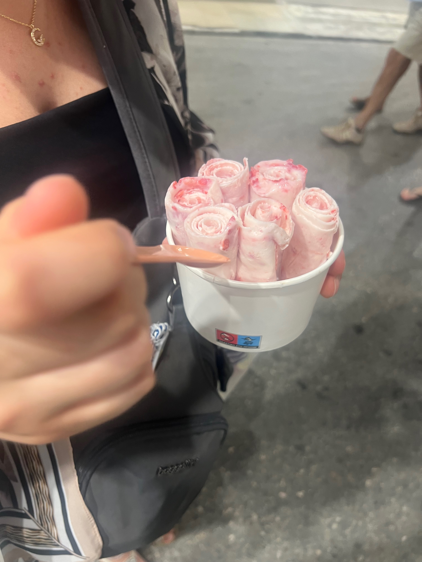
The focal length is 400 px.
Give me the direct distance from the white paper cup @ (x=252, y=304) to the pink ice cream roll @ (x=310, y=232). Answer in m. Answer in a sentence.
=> Measured point to point, the white paper cup @ (x=252, y=304) and the pink ice cream roll @ (x=310, y=232) are 0.058 m apart.
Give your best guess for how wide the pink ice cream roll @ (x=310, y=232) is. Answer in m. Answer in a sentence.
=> Side to side, the width of the pink ice cream roll @ (x=310, y=232) is about 0.024 m.
